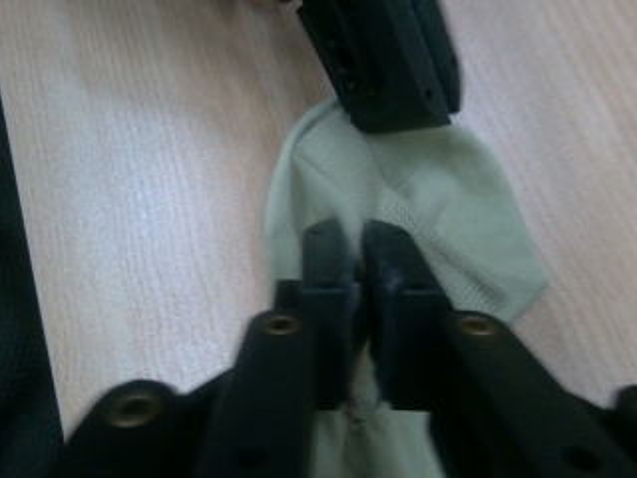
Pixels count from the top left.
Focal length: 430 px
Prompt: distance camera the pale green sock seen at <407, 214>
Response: 10.5 centimetres

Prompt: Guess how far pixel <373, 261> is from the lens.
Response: 8.7 centimetres

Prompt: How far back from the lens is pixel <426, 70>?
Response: 9.9 centimetres

